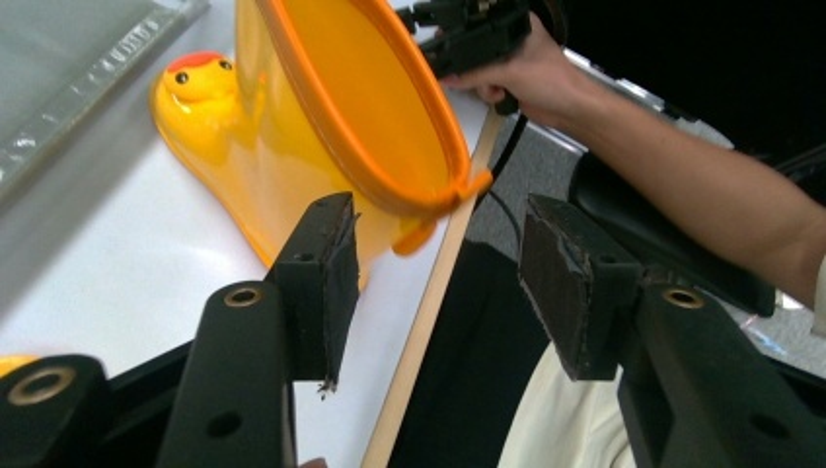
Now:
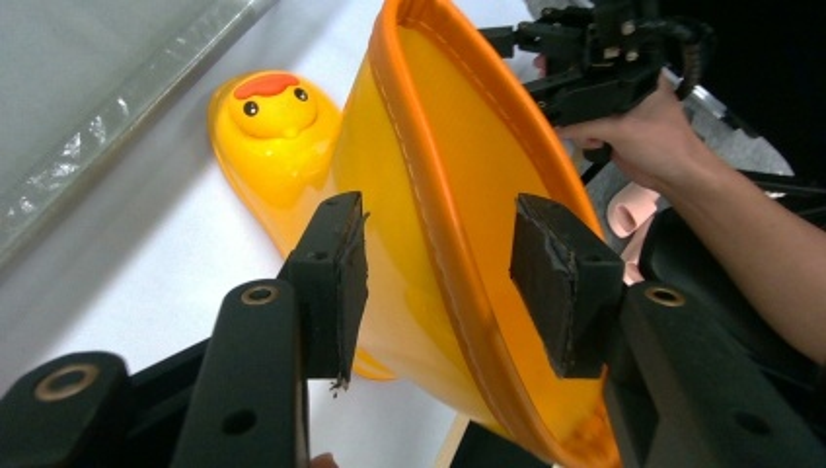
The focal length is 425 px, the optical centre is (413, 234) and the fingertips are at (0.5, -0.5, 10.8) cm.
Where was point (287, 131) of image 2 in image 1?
[215, 93]
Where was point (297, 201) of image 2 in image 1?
[227, 156]
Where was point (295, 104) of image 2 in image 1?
[220, 72]
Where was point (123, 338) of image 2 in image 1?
[86, 293]
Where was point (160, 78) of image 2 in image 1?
[105, 74]
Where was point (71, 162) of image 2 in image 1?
[27, 145]
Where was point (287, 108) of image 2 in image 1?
[213, 75]
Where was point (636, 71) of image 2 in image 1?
[505, 15]
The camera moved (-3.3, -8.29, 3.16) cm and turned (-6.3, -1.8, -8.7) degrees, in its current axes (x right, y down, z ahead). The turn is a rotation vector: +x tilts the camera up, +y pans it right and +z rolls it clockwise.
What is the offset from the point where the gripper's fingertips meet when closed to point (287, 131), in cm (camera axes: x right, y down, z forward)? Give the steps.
Same point in image 1: (215, 93)
Lens distortion: small
Without the rotation = (215, 93) rotated by (6.3, 1.8, 8.7) degrees = (250, 13)
Disparity in y = 13 - 131 = -118 px
Pixels from centre = 13 - 234 = -221 px
Depth = (focal length * move down - pixels from centre * move ahead) / disparity = (425 * (-8.29) - (-221) * 3.16) / (-118) = (-3523.25 - (-698.36)) / (-118) = -2824.89 / (-118) = 23.9 cm
Right of the camera = (x - centre x) * depth / focal length = (287 - 413) * 23.9 / 425 = -7.1 cm
Down from the camera = (y - centre y) * depth / focal length = (131 - 234) * 23.9 / 425 = -5.8 cm
Offset = (right, down, depth) - fingertips = (-7.1, -5.8, 23.9) - (0.5, -0.5, 10.8) = (-7.6, -5.3, 13.1) cm
Would the fingertips close on that exact spot? no
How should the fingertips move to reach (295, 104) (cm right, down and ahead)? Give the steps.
Same point in image 1: (220, 72)
Lens distortion: small
Without the rotation = (220, 72) rotated by (6.3, 1.8, 8.7) degrees = (257, -9)
Disparity in y = -9 - 104 = -113 px
Pixels from centre = -9 - 234 = -243 px
Depth = (focal length * move down - pixels from centre * move ahead) / disparity = (425 * (-8.29) - (-243) * 3.16) / (-113) = (-3523.25 - (-767.88)) / (-113) = -2755.37 / (-113) = 24.4 cm
Right of the camera = (x - centre x) * depth / focal length = (295 - 413) * 24.4 / 425 = -6.8 cm
Down from the camera = (y - centre y) * depth / focal length = (104 - 234) * 24.4 / 425 = -7.5 cm
Offset = (right, down, depth) - fingertips = (-6.8, -7.5, 24.4) - (0.5, -0.5, 10.8) = (-7.3, -7.0, 13.6) cm
Would the fingertips close on that exact spot? no
